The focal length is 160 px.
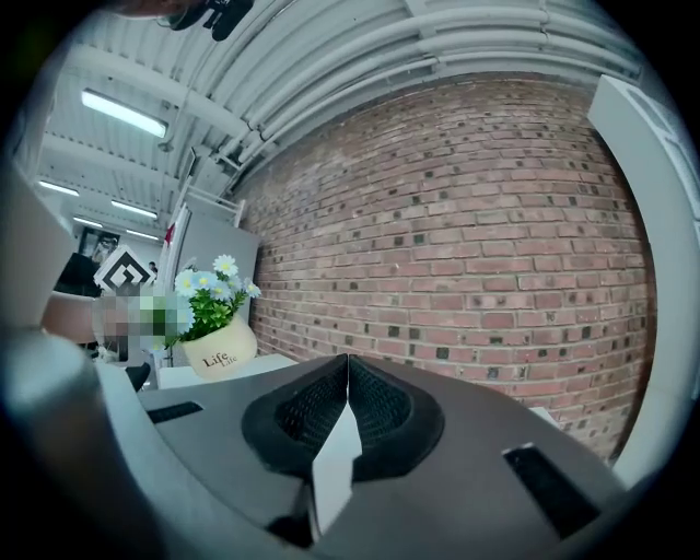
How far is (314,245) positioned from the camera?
884mm

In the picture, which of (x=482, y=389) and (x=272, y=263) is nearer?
(x=482, y=389)

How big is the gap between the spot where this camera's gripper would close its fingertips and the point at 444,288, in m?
0.54

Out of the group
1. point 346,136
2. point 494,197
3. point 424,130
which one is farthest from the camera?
point 346,136

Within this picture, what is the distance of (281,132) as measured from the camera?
1106 mm

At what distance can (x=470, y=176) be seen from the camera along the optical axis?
20.06 inches

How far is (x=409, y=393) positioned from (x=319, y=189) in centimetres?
108.3

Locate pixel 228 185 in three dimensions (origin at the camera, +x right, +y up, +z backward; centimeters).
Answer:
(-164.7, 126.7, -178.4)

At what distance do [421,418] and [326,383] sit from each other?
52mm

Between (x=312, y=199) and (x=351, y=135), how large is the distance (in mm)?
517

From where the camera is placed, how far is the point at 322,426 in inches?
2.97

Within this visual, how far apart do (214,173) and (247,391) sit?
2.68 metres

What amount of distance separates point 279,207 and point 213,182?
167.9 cm

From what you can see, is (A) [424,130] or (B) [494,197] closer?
(B) [494,197]

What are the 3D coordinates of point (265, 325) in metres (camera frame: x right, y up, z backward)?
(-0.567, -0.316, -1.028)

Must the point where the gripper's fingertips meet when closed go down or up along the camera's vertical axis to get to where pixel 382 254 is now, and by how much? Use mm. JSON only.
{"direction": "up", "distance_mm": 153}

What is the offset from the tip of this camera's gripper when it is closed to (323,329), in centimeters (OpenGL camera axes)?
(-11.9, -19.3, -66.5)

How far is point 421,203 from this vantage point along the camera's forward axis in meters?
0.61

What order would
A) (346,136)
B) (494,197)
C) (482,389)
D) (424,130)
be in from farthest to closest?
(346,136) > (424,130) > (494,197) > (482,389)

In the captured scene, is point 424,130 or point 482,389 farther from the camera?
point 424,130

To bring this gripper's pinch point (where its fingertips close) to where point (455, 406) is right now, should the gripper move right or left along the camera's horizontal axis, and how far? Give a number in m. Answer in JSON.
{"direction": "right", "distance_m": 0.051}

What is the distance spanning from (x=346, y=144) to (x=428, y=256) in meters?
0.89

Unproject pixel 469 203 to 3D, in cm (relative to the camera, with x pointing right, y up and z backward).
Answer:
(44.8, 27.8, -50.8)

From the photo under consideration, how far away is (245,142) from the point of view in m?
1.22

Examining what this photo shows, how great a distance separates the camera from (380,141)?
2.494 ft

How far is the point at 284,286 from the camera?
3.172 feet

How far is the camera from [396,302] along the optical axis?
612 millimetres
